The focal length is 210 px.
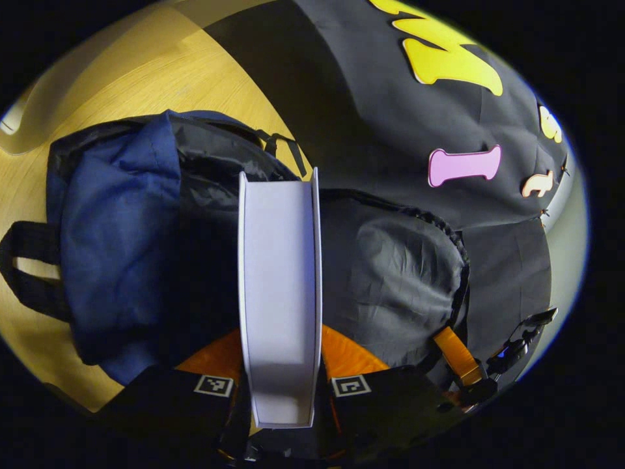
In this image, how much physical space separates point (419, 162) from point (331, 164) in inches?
9.92

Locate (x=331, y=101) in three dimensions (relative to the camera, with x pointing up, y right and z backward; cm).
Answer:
(31.3, 5.1, -34.9)

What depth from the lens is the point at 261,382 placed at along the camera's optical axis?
3.26 inches

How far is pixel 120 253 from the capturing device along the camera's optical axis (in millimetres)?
79

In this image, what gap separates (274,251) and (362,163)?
0.52 meters

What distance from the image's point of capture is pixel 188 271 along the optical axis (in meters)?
0.13

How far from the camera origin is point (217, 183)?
0.537ft

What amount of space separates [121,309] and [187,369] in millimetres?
60

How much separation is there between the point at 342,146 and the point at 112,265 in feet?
1.73

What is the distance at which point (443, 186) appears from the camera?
55.4 centimetres

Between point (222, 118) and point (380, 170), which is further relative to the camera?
point (380, 170)

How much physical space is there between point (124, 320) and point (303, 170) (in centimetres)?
50.9

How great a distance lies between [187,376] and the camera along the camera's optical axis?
0.179 feet

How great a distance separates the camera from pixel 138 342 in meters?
0.08

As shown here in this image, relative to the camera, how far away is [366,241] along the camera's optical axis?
174 mm

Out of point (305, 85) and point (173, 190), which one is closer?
point (173, 190)

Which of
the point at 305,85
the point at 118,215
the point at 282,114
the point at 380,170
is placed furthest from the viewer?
the point at 380,170

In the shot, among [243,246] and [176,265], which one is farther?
[176,265]

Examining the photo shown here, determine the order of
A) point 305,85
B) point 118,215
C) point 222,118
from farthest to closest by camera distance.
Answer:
point 305,85 → point 222,118 → point 118,215

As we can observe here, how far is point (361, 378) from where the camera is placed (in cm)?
6.5

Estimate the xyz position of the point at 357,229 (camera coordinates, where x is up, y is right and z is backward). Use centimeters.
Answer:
(0.5, 3.9, -17.4)

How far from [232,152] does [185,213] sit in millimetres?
68

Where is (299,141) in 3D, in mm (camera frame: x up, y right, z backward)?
(276, -26, -489)
